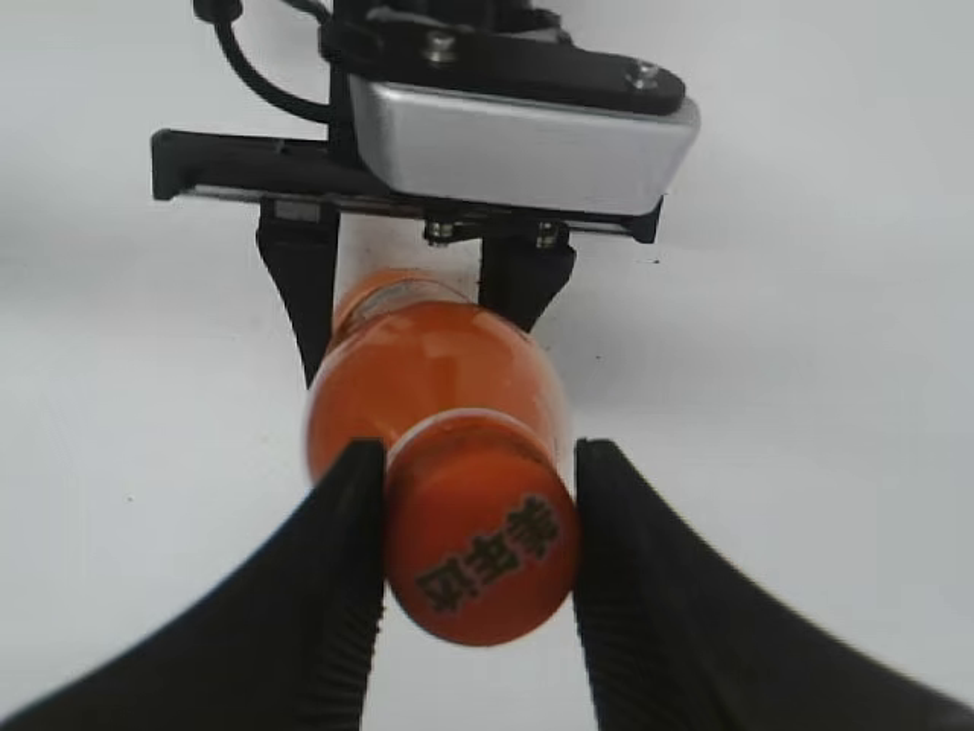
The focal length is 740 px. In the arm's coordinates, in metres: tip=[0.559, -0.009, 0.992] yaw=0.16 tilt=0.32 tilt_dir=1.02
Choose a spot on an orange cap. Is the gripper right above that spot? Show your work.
Orange cap: pixel (483, 553)
Spot straight below the gripper: (483, 494)
Gap right in the image ≈ -0.004 m
Gap up in the image ≈ 0.000 m
Image right, in the arm's axes = (cos(yaw), sin(yaw)) = (cos(0.16), sin(0.16)) = (0.987, 0.159)
Image up, in the arm's axes = (-sin(yaw), cos(yaw)) = (-0.159, 0.987)
Move = gap right × image right + gap up × image up = -0.004 × (0.987, 0.159) + 0.000 × (-0.159, 0.987) = (-0.004, -0.001) m
Target = tip + move = (0.559, -0.009) + (-0.004, -0.001) = (0.555, -0.010) m
Distance to move = √((-0.004)² + (-0.001)²) = 0.004 m
Lined up (within 0.02 m)? 0.004 < 0.02, so yes
